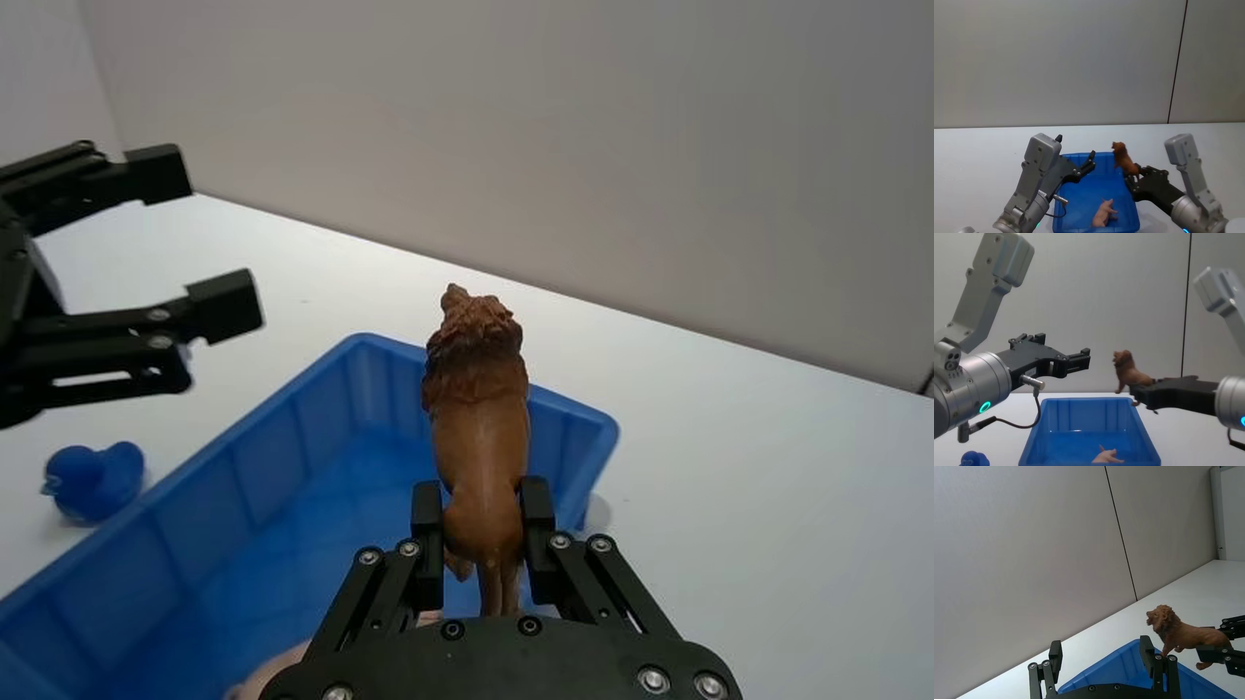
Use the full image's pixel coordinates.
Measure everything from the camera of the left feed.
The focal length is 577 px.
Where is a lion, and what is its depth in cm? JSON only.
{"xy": [475, 391], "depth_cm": 17.1}
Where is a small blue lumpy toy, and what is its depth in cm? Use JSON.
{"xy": [93, 479], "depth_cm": 31.6}
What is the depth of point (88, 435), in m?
0.39
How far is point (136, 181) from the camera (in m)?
0.20
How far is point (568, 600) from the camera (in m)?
0.14
